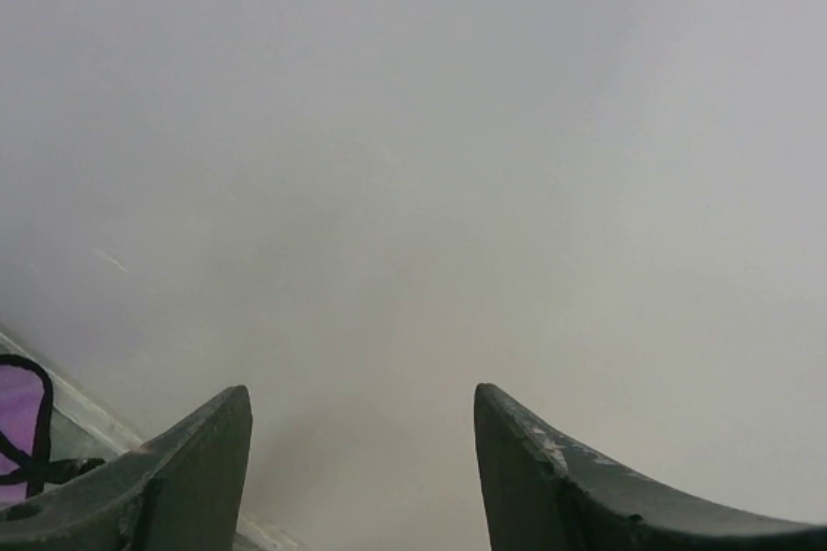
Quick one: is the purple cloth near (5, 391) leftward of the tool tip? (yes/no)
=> Yes
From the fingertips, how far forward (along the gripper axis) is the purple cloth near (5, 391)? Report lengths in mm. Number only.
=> 128
